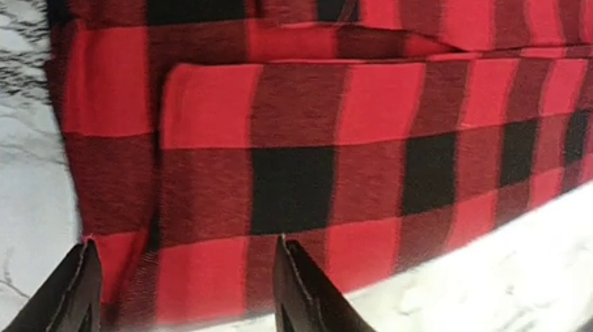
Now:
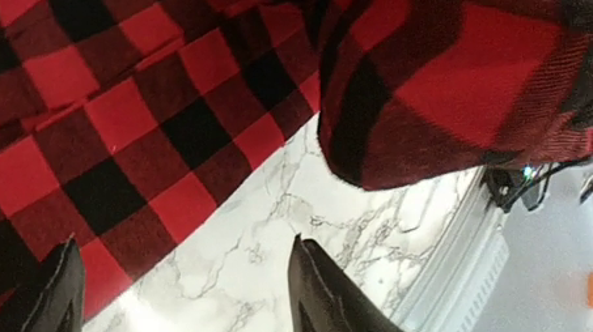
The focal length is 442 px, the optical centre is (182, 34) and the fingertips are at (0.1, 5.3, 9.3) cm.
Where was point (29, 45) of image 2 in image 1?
out of view
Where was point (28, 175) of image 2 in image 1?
[390, 107]
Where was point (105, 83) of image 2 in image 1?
[498, 49]
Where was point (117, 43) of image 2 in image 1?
[519, 13]
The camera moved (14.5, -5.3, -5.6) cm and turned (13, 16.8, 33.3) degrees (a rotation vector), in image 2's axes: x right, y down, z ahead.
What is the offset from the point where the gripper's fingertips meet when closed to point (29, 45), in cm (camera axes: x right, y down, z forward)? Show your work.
Same point in image 1: out of view, so can't triangulate
Estimated depth ≈ 27.7 cm
Right of the camera ≈ -10.0 cm
Down from the camera ≈ 0.7 cm
From the fingertips = (right, down, depth) - fingertips = (-10.0, 0.7, 27.7) - (0.1, 5.3, 9.3) = (-10.1, -4.6, 18.4) cm
If I closed now, would that point be between the fingertips? no
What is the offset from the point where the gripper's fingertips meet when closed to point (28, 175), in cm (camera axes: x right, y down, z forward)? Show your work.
Same point in image 1: (390, 107)
Lens distortion: too large to triangulate
Estimated depth ≈ 24.5 cm
Right of the camera ≈ -9.3 cm
Down from the camera ≈ 8.5 cm
From the fingertips = (right, down, depth) - fingertips = (-9.3, 8.5, 24.5) - (0.1, 5.3, 9.3) = (-9.4, 3.2, 15.2) cm
If I closed now, would that point be between the fingertips? no
